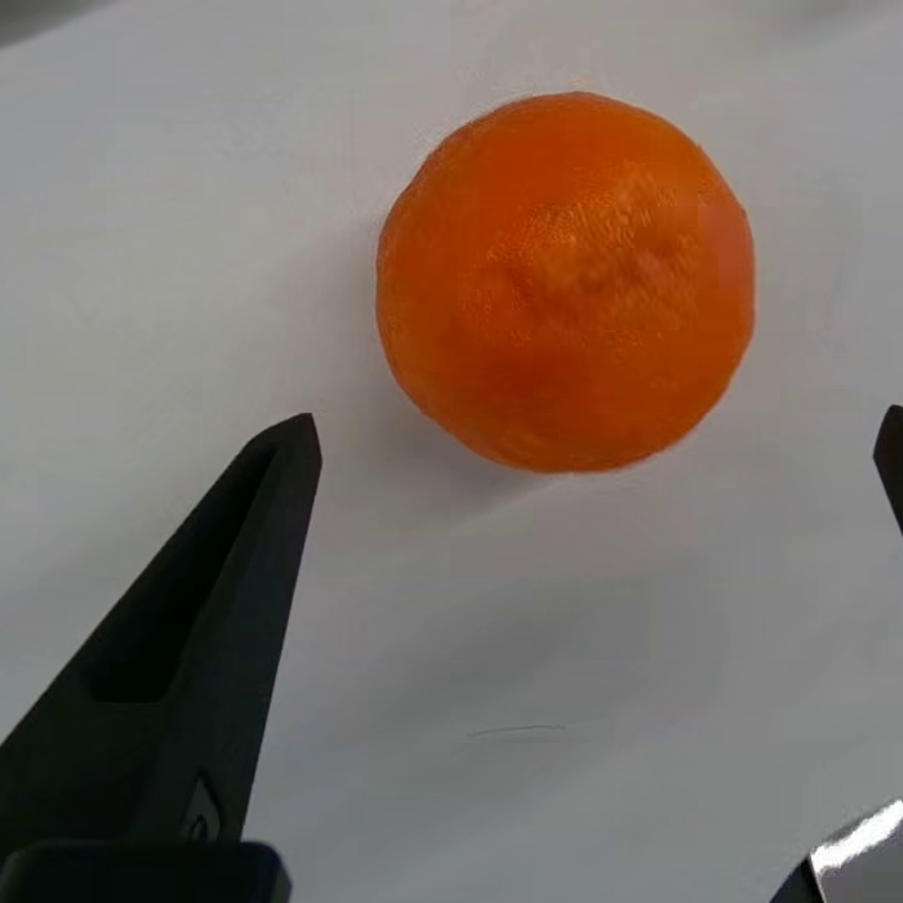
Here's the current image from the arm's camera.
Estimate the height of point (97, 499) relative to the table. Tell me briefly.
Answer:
Point (97, 499) is 0 millimetres above the table.
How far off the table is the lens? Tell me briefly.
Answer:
The lens's height over the table is 207 millimetres.
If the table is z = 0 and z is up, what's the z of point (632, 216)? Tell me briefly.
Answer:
Measured up from the table, point (632, 216) is at 72 millimetres.
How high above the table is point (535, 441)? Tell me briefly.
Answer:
Point (535, 441) is 62 millimetres above the table.
